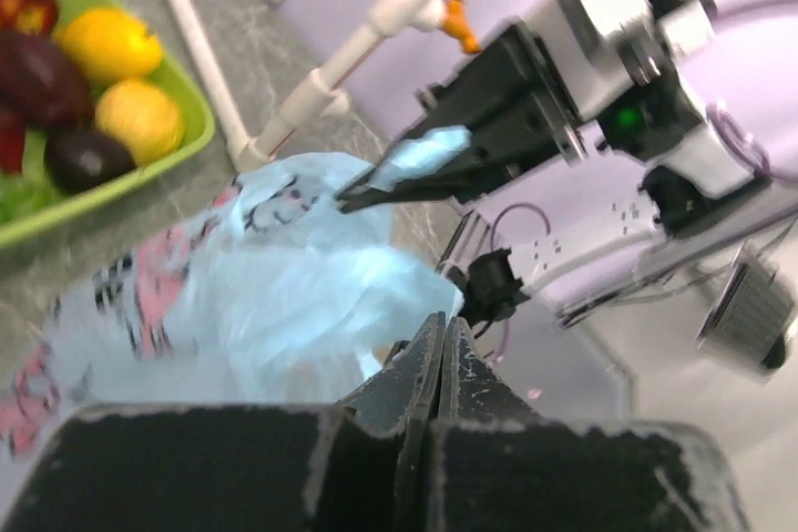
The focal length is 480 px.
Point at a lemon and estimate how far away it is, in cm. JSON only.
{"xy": [139, 115], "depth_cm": 44.2}
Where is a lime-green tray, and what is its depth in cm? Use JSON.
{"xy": [171, 78], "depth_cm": 48.2}
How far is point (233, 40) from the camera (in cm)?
68.6
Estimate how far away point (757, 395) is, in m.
1.233
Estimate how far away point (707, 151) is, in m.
0.459
